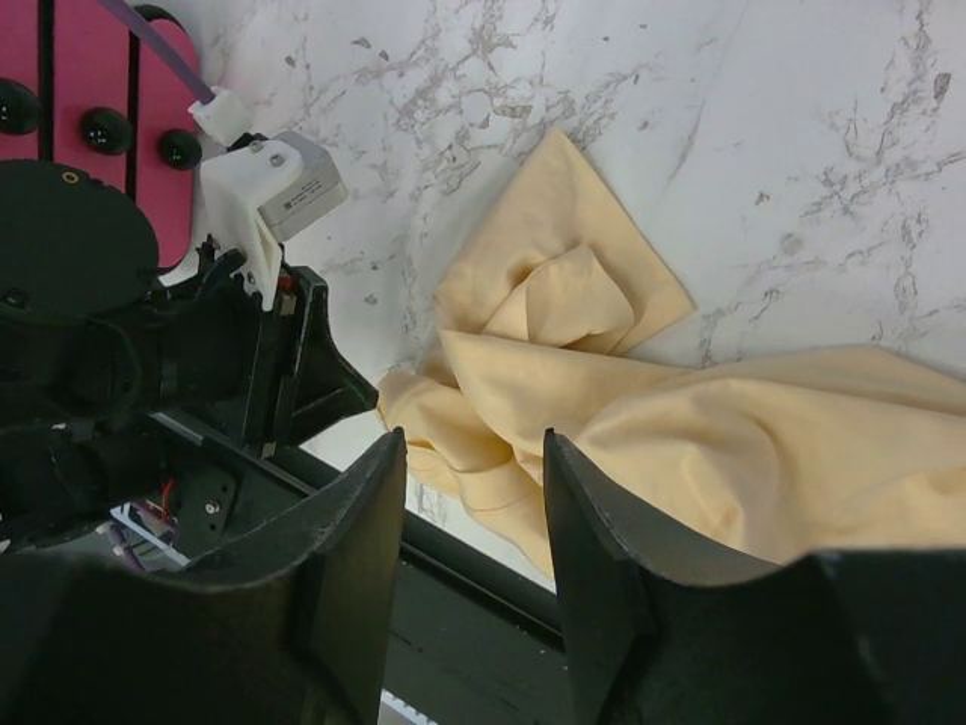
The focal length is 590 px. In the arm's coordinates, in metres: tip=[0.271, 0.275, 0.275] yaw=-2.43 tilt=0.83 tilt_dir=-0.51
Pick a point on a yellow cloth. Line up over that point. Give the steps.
Yellow cloth: pixel (782, 456)
Going straight down, the gripper lands at: (603, 364)
Gap right in the picture ≈ 0.101 m
Gap up in the picture ≈ -0.049 m
Picture right, in the arm's axes = (cos(yaw), sin(yaw)) = (cos(-2.43), sin(-2.43)) = (-0.757, -0.653)
Picture up, in the arm's axes = (-sin(yaw), cos(yaw)) = (0.653, -0.757)
Move = gap right × picture right + gap up × picture up = 0.101 × (-0.757, -0.653) + (-0.049) × (0.653, -0.757) = (-0.108, -0.029) m
New position = tip + move = (0.271, 0.275) + (-0.108, -0.029) = (0.163, 0.246) m
Distance to move = √((-0.108)² + (-0.029)²) = 0.112 m
Lined up before moving (within 0.02 m)? 0.112 ≥ 0.02, so no
